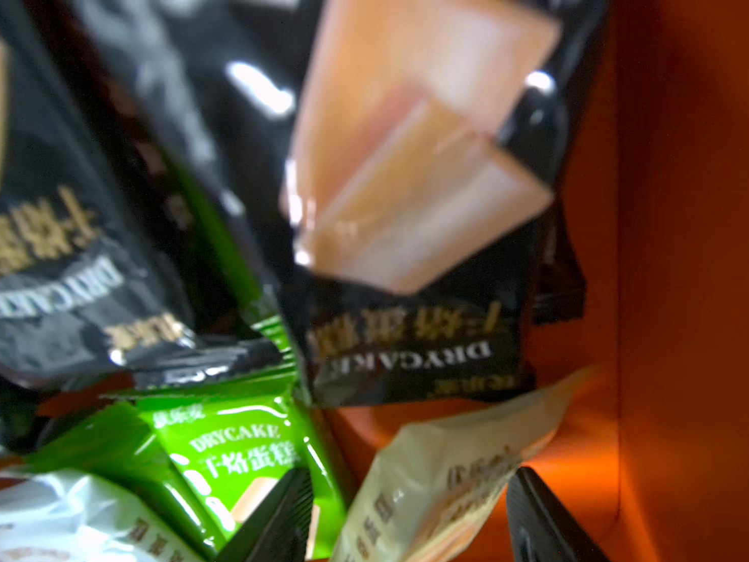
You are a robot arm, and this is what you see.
does the gripper's pointing line pass within 2 centimetres of the green packet at column 242, row 442
Return a boolean.
false
Move the jaws to point at the pale yellow packet at column 435, row 490: how far each way? No need to be exact.
right: 0 centimetres and up: 3 centimetres
